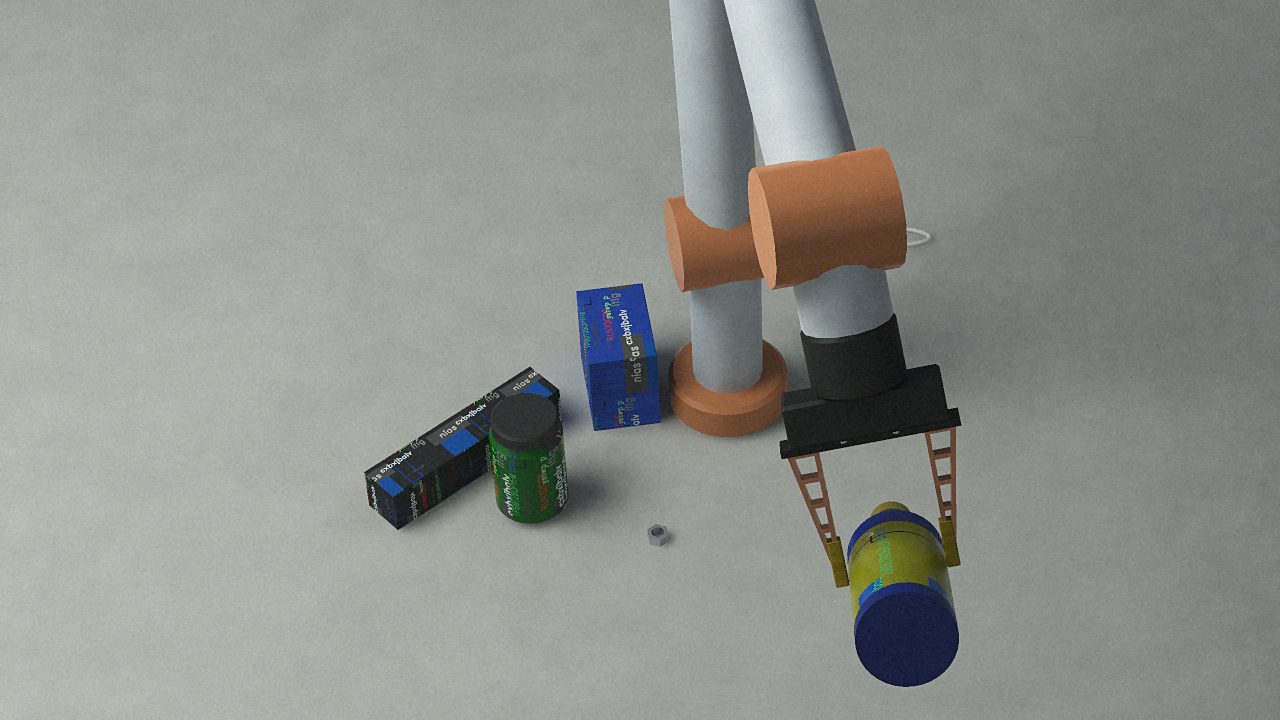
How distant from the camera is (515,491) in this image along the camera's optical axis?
245.6 centimetres

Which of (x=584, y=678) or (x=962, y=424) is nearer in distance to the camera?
(x=584, y=678)

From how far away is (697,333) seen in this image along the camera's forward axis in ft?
8.226

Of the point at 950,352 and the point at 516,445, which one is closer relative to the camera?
the point at 516,445

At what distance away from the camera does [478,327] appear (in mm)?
2660

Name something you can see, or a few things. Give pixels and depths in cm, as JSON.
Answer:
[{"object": "box", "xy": [618, 357], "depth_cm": 250.7}, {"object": "nut", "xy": [655, 531], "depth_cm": 247.1}]

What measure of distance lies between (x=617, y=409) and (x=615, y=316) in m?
0.079

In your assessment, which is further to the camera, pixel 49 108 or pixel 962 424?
pixel 49 108

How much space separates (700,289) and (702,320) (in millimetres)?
35

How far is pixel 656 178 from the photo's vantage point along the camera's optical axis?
2.794 m

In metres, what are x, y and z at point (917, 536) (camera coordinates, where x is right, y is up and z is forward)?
(0.182, -0.115, 1.954)

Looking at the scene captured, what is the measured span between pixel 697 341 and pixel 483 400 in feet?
0.620

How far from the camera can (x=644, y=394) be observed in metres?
2.538

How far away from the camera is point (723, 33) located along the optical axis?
2315 millimetres

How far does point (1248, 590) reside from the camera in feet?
7.890

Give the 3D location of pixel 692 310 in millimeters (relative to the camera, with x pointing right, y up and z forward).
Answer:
(44, 41, 2500)

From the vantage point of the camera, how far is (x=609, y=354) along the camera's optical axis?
2510mm

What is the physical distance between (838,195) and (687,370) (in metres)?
0.721
